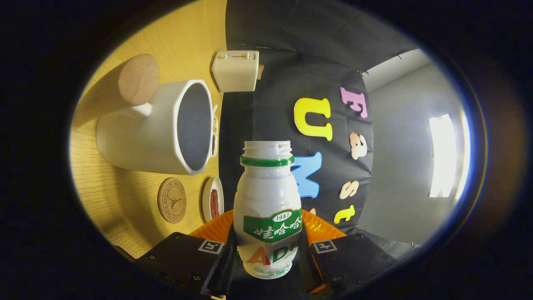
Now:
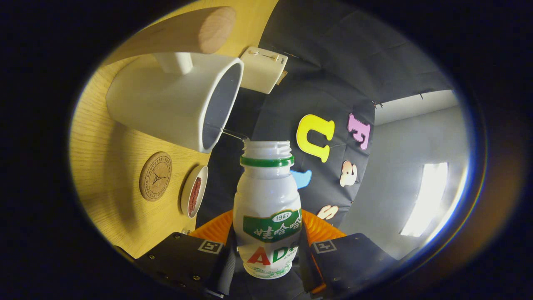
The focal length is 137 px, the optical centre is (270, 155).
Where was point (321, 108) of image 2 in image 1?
[310, 89]
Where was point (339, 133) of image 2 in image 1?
[336, 109]
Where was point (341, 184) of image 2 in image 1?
[354, 158]
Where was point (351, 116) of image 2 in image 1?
[342, 89]
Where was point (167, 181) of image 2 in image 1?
[184, 201]
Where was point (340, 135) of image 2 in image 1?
[337, 110]
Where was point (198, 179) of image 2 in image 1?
[213, 191]
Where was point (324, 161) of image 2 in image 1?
[329, 139]
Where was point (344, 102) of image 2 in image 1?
[330, 78]
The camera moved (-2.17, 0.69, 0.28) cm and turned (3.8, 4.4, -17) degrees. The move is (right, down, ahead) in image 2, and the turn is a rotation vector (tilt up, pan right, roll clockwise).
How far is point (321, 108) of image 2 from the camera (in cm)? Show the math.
In image 1: (310, 89)
Lens distortion: too large to triangulate
Depth ~ 92.0 cm
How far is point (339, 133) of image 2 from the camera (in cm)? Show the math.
In image 1: (336, 109)
Lens distortion: too large to triangulate
Depth ~ 98.1 cm
